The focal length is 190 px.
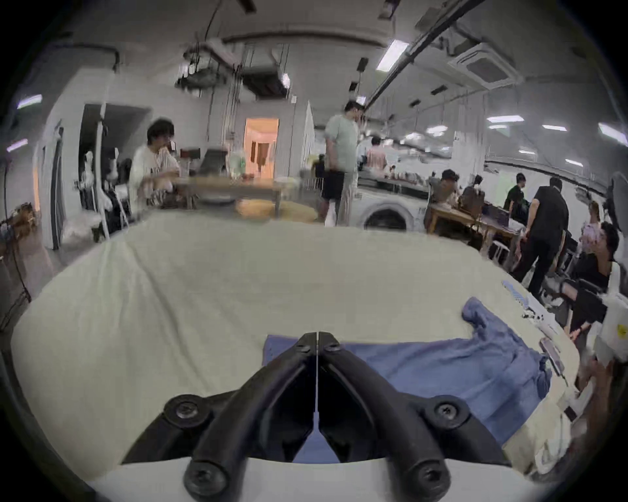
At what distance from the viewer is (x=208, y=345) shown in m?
0.247

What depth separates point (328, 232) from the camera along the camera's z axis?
83.7 cm

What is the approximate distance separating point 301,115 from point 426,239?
582.3 cm

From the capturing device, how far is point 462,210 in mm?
1252

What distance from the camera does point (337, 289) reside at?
0.443m

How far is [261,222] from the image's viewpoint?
2.819ft

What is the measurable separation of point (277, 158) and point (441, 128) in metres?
6.318

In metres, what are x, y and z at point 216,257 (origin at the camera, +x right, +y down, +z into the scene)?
(-0.285, 0.016, 0.498)

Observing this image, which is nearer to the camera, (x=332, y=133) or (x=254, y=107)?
(x=332, y=133)

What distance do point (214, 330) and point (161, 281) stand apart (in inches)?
8.56

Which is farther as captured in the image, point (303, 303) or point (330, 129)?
point (330, 129)

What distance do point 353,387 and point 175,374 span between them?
28.1 cm

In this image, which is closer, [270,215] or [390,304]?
[390,304]

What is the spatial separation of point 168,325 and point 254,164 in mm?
6344

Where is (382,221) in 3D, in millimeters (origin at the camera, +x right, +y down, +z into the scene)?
(505, -221, 1302)

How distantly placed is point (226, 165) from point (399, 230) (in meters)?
1.265

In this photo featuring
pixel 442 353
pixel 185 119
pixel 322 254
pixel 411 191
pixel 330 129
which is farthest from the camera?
pixel 185 119

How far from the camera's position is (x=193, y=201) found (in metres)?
1.300

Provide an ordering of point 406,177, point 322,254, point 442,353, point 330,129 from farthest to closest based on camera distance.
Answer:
point 330,129 → point 406,177 → point 322,254 → point 442,353

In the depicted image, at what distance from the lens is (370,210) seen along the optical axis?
1252 millimetres

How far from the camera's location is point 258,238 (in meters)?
0.663

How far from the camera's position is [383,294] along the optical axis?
44.2 cm

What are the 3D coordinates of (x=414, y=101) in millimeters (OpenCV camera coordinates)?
(4443, -6659, 5643)
